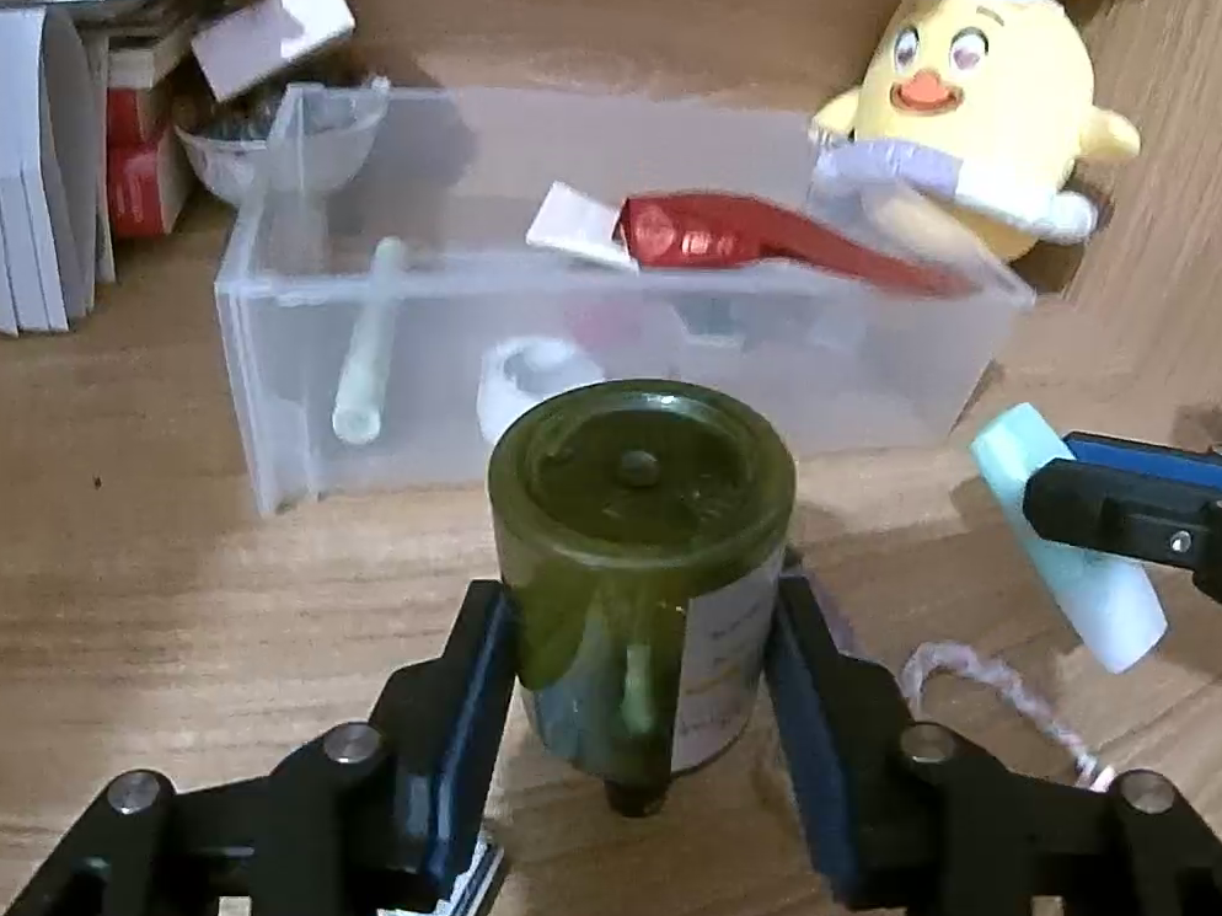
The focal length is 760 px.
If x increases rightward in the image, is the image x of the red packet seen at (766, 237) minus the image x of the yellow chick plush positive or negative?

negative

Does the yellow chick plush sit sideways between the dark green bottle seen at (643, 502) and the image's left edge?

no

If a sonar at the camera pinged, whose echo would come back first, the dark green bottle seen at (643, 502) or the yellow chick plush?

the dark green bottle

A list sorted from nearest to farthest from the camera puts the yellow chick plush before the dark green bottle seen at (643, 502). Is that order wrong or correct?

wrong

